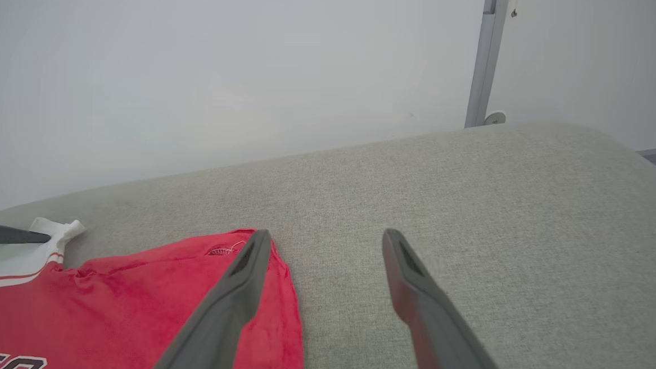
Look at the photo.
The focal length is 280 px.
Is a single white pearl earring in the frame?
no
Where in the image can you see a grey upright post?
[485, 55]
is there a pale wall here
yes
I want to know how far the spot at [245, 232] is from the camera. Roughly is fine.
28 centimeters
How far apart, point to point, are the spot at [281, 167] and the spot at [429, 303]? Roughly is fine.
33 centimeters
